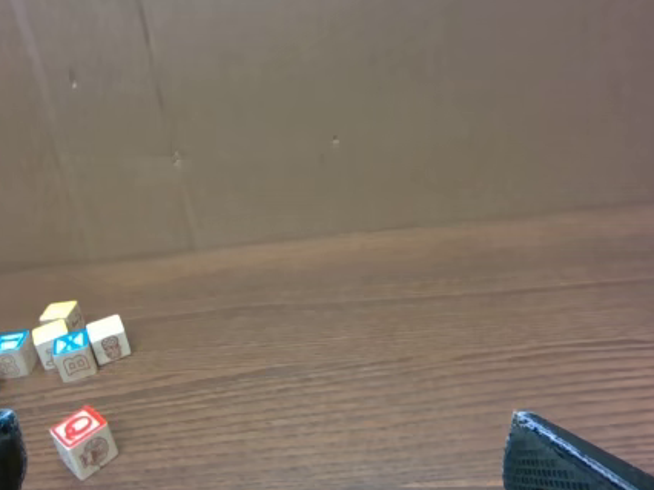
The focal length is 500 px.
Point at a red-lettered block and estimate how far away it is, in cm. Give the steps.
Pixel: (83, 435)
Edges: (69, 418), (100, 465)
Span in pixels = √((100 − 69)² + (465 − 418)²) = 56 px
Physical span ≈ 3.9 cm
Depth = focal length × physical span ÷ span in pixels = 500 × 3.9 ÷ 56 = 34.8 cm
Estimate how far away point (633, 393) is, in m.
0.329
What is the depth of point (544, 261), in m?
0.498
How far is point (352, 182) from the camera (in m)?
0.603
